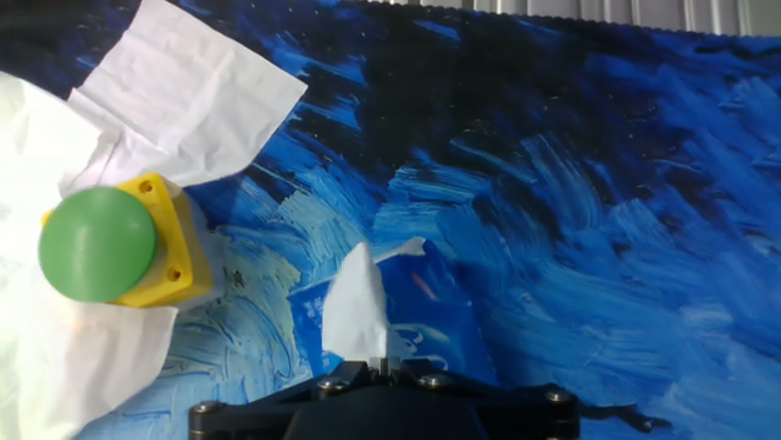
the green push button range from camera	27.7 centimetres
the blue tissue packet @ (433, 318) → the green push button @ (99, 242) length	17.9 centimetres
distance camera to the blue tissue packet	31.2 centimetres
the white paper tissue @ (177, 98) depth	38.7 centimetres
